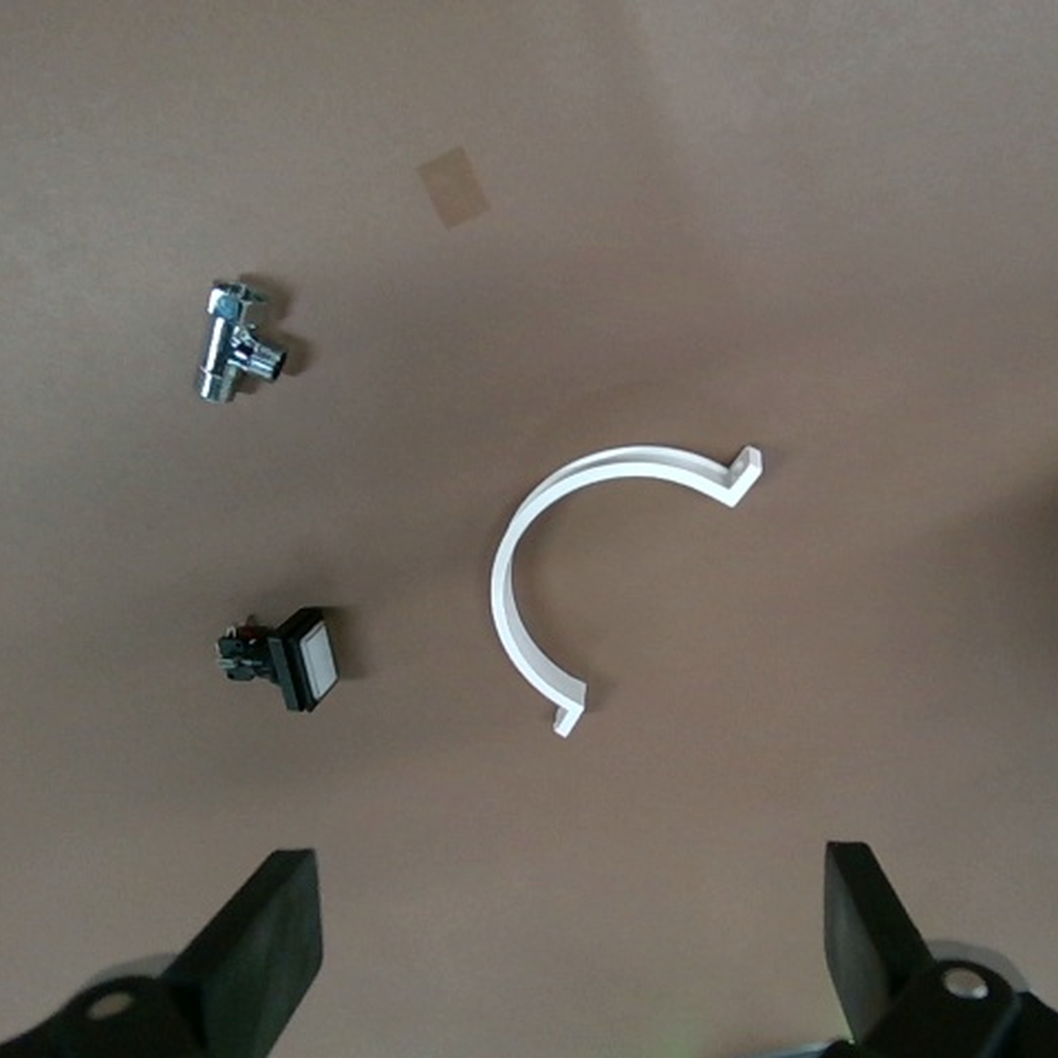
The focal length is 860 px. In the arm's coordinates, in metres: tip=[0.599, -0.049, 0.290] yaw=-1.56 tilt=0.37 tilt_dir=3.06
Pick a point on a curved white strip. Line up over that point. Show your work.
Curved white strip: at (646, 461)
Where the gripper would land: (626, 404)
Offset right in the image: about 0.010 m
Offset up in the image: about -0.026 m
Image right, in the arm's axes = (cos(yaw), sin(yaw)) = (cos(-1.56), sin(-1.56)) = (0.011, -1.000)
Image up, in the arm's axes = (-sin(yaw), cos(yaw)) = (1.000, 0.011)
Move = offset right * image right + offset up * image up = 0.010 * (0.011, -1.000) + (-0.026) * (1.000, 0.011) = (-0.026, -0.010) m
New position = tip + move = (0.599, -0.049) + (-0.026, -0.010) = (0.573, -0.059) m
Length of the move = sqrt((-0.026)^2 + (-0.010)^2) = 0.028 m
Lined up to begin with (within 0.02 m)? 0.028 >= 0.02, so no
